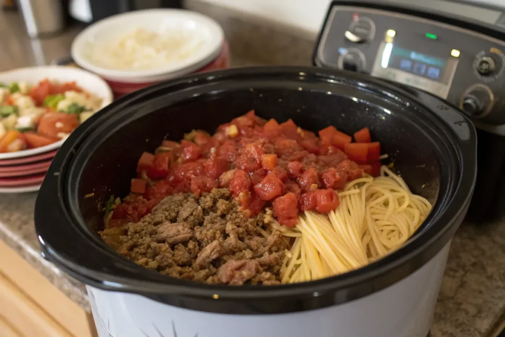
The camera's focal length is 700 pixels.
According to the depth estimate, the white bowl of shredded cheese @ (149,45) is 80 cm from the camera.
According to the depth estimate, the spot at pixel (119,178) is 58 cm from the camera.
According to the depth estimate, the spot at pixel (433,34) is 57 cm from the camera.
